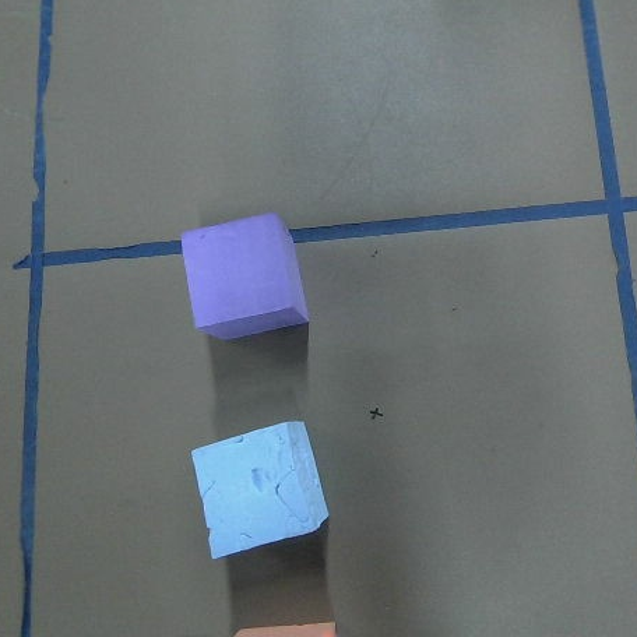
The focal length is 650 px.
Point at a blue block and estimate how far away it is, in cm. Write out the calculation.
Position in the image: (260, 488)
Edge pixels: (243, 434), (272, 542)
Size in pixels = sqrt((272 - 243)**2 + (542 - 434)**2) = 112 px
True size ~ 6.1 cm
Distance from the camera = focal length * true size / size in pixels = 650 * 6.1 / 112 = 35.4 cm
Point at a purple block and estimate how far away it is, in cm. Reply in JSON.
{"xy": [243, 273], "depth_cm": 38.1}
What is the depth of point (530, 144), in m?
0.440
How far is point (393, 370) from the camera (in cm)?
42.1
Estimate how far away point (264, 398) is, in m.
0.427
